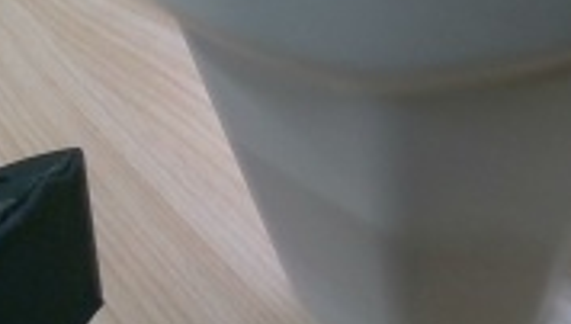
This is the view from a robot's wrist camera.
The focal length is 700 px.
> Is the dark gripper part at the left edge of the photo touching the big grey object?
No, there is a gap between them with the wooden surface showing through.
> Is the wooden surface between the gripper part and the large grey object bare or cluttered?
The wooden surface there is bare.
> Looking at this photo, is the surface at (x=101, y=78) or the spot at (x=418, y=129) farther from where the picture was taken?
the surface at (x=101, y=78)
> Tell me the distance between the camera and the surface at (x=136, y=210).
about 8.3 inches
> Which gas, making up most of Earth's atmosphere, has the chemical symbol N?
The gas is nitrogen.
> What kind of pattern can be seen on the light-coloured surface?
Streaky wood grain
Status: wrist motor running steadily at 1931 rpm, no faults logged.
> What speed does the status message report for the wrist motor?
1931 rpm
> checking depth order, the surface at (x=120, y=14) or the surface at (x=341, y=197) nearer the camera?
the surface at (x=341, y=197)
> Which lies at a shorter distance from the camera: the surface at (x=341, y=309) or the surface at (x=110, y=91)?
the surface at (x=341, y=309)
